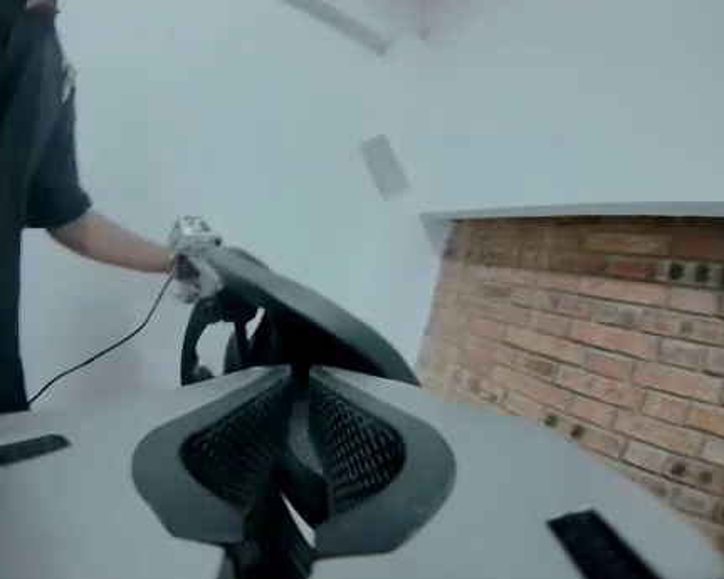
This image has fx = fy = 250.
Determine whether the point at 417,363 or the point at 180,205 is closer to the camera. Tell me briefly.
The point at 180,205 is the nearer one.
Of the two, the point at 81,354 and the point at 140,254, which is closest to the camera? Tell me briefly.
The point at 140,254, by the look of it.
closer one? the point at 355,244 / the point at 531,219
Tell me briefly.
The point at 531,219 sits closer.
Estimate the camera's range to the point at 210,22. Tell me briefly.
Depth: 0.474 m.
Measure the point at 210,22 to the point at 417,363, straight line. Tell me briefly.
~1.478 m
